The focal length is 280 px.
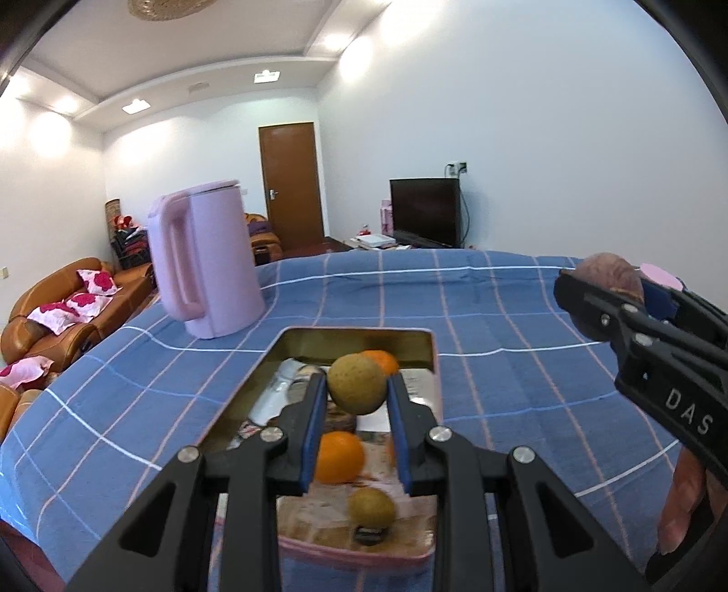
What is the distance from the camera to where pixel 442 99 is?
1400mm

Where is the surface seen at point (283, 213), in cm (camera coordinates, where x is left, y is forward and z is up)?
(111.5, 400.5, 151.0)

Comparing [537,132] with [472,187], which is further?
[472,187]

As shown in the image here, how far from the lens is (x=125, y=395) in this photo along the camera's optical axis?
0.232 m

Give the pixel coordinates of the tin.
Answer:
[434, 364]

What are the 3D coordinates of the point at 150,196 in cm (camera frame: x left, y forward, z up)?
(302.2, 300.5, 168.8)

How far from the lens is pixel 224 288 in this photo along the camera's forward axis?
0.350 m

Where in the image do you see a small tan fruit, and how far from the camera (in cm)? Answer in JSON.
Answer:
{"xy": [356, 384], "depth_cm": 10.8}

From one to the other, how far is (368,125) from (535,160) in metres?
1.927

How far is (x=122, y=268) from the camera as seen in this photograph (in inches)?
108.28

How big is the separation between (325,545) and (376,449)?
0.272 ft

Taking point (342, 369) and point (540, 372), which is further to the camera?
point (540, 372)

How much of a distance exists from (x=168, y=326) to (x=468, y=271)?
0.480 meters

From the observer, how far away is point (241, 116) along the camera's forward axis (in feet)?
10.340

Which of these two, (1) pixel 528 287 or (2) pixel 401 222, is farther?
(2) pixel 401 222

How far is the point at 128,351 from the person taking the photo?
29.0 centimetres

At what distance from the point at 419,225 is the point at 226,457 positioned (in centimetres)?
195.9

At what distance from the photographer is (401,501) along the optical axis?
145 mm

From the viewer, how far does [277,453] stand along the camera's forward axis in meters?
0.070
